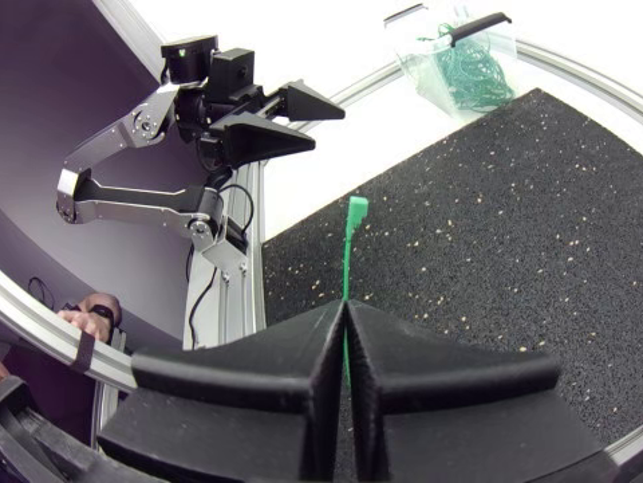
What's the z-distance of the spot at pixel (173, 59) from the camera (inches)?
10.3 inches
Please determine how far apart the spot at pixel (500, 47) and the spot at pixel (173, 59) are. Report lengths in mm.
462 millimetres
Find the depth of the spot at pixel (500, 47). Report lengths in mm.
344 millimetres
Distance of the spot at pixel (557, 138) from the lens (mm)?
321 millimetres
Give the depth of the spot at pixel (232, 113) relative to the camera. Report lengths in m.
0.278 metres
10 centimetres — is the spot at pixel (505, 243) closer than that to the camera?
Nope
